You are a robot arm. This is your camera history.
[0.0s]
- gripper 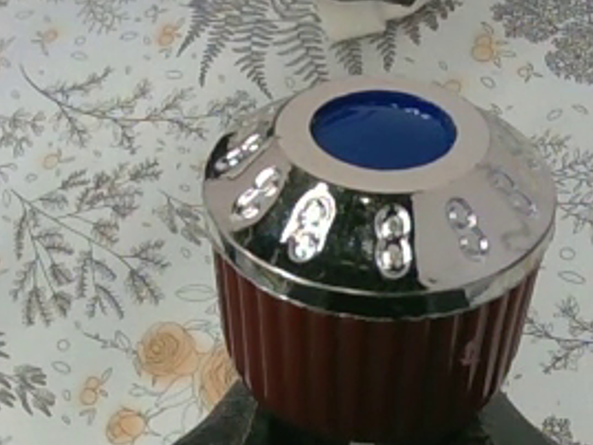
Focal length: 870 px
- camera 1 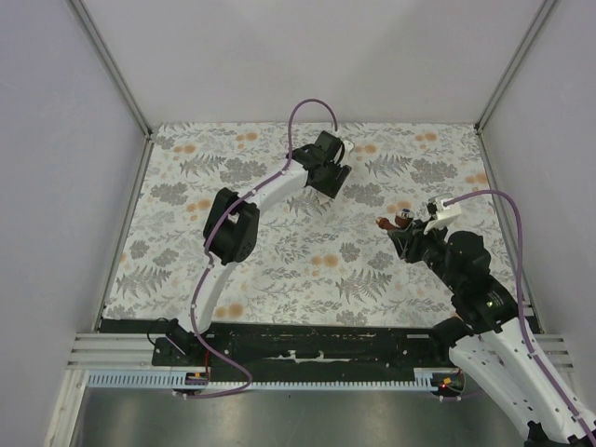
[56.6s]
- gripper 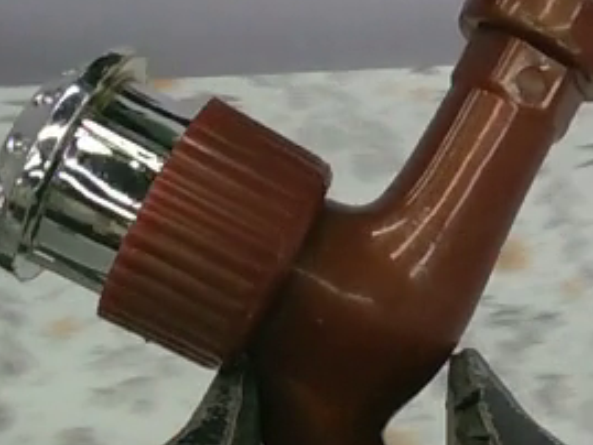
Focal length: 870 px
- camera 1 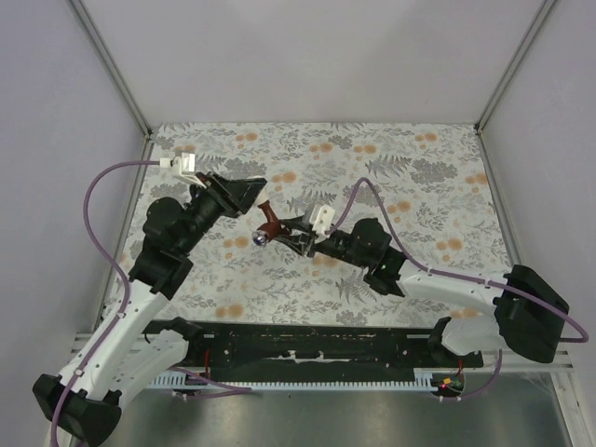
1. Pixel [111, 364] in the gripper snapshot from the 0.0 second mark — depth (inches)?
16.5
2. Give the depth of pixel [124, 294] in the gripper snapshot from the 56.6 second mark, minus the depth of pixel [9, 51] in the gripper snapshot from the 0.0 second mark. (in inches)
-16.2
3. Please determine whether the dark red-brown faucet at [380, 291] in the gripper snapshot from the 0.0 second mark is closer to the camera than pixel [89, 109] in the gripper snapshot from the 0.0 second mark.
Yes.
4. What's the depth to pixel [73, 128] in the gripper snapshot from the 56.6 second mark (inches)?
4.9
